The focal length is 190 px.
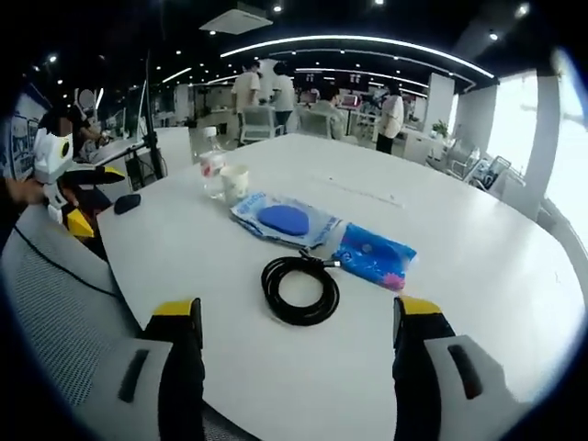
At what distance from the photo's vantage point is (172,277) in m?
0.257

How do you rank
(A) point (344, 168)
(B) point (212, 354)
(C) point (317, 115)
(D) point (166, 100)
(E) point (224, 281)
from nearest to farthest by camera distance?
(B) point (212, 354), (E) point (224, 281), (A) point (344, 168), (C) point (317, 115), (D) point (166, 100)

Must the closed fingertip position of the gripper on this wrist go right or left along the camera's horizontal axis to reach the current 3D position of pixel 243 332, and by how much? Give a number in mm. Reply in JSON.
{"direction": "left", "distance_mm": 76}

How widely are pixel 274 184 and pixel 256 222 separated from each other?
0.194m

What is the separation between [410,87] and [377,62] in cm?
117.1

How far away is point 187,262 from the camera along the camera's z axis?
0.950ft

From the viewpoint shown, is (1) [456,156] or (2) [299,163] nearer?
(2) [299,163]

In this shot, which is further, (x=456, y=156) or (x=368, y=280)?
(x=456, y=156)

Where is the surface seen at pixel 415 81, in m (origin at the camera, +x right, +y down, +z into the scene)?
(3.349, -3.827, 3.695)

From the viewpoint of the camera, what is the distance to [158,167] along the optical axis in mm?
778

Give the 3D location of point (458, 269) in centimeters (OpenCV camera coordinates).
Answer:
(33.1, 10.8, 28.4)

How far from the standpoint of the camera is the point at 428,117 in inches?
148.40

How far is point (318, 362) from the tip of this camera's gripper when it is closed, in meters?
0.121

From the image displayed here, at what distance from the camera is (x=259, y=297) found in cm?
25.0

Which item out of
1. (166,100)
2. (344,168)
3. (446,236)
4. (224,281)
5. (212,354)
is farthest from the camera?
(166,100)

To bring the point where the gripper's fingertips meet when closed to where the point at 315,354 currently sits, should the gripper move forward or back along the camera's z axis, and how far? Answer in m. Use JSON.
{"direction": "forward", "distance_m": 0.057}

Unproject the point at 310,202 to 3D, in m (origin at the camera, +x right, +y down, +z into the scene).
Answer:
(0.034, -0.035, 0.470)

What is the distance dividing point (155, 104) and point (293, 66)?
4.299 meters

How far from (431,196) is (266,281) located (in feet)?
2.000

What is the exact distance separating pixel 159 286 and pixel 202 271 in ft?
0.267

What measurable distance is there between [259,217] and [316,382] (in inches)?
12.26

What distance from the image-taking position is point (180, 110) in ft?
14.821

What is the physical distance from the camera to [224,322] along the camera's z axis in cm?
21.1

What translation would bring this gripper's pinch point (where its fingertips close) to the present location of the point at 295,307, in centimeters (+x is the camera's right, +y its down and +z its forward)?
(-1.3, 6.1, 10.4)

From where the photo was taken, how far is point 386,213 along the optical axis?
1.465 ft

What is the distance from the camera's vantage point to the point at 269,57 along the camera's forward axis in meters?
4.497

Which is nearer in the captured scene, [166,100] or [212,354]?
[212,354]
